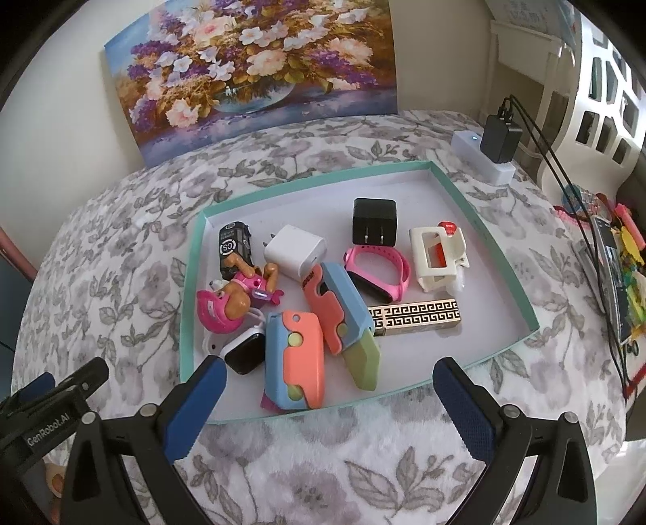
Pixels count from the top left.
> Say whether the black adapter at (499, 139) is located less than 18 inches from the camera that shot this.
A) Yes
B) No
A)
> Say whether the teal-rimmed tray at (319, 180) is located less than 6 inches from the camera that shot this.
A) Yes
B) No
B)
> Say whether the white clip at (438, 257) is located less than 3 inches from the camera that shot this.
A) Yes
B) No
B)
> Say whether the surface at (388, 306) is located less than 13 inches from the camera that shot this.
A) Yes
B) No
A)
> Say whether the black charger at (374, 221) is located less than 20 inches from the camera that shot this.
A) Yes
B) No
A)
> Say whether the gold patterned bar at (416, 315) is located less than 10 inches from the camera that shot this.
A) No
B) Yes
B)
